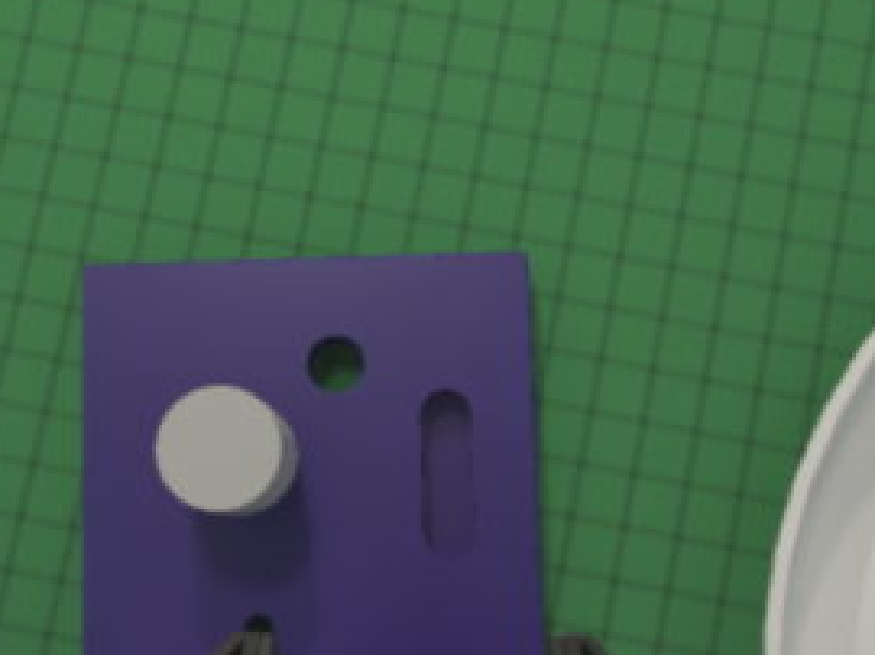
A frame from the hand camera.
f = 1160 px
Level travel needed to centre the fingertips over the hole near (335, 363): 54 millimetres
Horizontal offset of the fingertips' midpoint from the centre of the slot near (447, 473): 29 millimetres
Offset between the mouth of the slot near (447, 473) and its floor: 7 millimetres
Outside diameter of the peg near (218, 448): 22 millimetres
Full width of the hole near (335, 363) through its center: 11 millimetres
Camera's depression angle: 79°
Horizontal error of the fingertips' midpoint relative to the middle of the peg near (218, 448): 48 millimetres
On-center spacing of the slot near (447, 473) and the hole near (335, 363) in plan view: 31 millimetres
